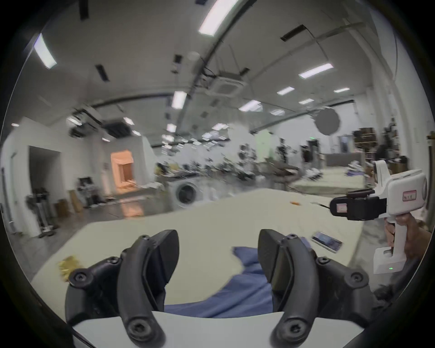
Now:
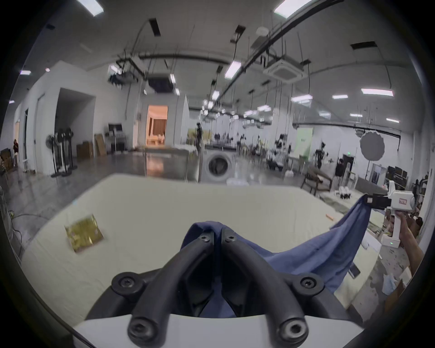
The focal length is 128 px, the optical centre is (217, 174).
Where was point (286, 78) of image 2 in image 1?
[228, 93]
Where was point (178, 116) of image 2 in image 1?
[142, 157]
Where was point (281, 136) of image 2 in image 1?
[242, 147]
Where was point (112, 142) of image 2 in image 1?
[86, 195]
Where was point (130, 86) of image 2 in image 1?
[91, 137]
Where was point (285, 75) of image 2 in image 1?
[227, 89]
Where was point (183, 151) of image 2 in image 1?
[150, 189]
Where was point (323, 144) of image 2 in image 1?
[281, 139]
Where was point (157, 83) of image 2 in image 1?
[114, 129]
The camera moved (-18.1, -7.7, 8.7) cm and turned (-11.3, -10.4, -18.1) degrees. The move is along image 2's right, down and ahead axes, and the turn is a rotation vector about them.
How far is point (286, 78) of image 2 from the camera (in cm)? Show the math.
In image 1: (228, 93)
Lens distortion: too large to triangulate
Depth by eye ≈ 297.8 cm
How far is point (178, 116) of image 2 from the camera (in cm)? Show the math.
In image 1: (142, 157)
Lens distortion: too large to triangulate
Depth by eye ≈ 628.7 cm
